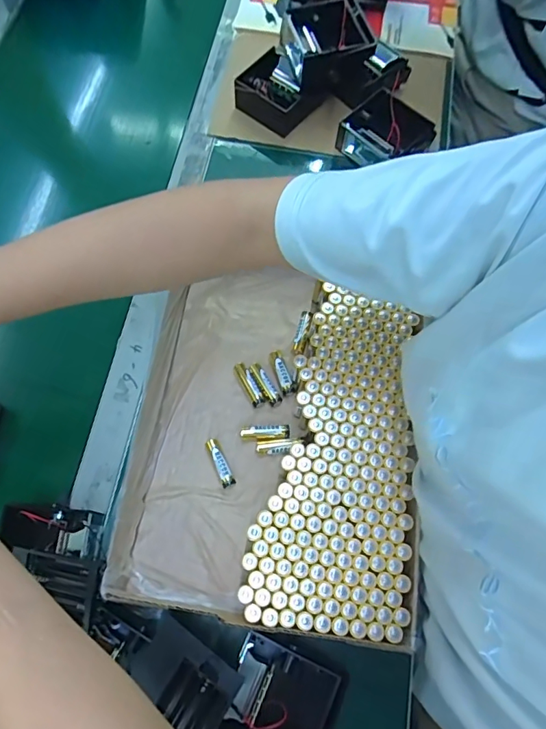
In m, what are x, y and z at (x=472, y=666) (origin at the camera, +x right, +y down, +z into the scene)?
(0.120, 0.183, 0.280)

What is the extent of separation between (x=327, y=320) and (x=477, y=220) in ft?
0.71

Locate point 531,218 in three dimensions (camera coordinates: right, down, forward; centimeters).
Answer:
(13.3, -7.5, 25.4)

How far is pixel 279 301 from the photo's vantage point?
20.99 inches

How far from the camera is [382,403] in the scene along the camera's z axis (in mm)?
446

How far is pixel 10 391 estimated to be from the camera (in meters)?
0.49

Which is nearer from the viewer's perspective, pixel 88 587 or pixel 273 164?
pixel 88 587

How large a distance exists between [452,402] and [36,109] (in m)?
0.95

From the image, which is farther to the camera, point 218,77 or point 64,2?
point 64,2

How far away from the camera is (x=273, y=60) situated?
63.5 centimetres

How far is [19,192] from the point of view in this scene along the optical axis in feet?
3.19

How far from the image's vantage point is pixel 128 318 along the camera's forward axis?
522 mm

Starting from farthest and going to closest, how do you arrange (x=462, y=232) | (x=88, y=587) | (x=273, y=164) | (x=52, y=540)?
(x=273, y=164) → (x=52, y=540) → (x=88, y=587) → (x=462, y=232)

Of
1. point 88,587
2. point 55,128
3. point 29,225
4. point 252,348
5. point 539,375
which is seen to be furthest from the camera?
point 29,225

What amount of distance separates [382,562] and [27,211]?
100.6cm

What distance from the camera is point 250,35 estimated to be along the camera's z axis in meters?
0.70

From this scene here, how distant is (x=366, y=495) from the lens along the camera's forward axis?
41.2 centimetres

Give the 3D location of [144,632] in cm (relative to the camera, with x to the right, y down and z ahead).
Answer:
(-10.7, 22.2, 37.2)

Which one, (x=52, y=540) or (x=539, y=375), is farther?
(x=52, y=540)

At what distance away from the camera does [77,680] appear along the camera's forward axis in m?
0.27

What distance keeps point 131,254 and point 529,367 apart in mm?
280

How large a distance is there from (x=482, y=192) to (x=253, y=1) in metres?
0.65

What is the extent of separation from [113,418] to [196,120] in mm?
420
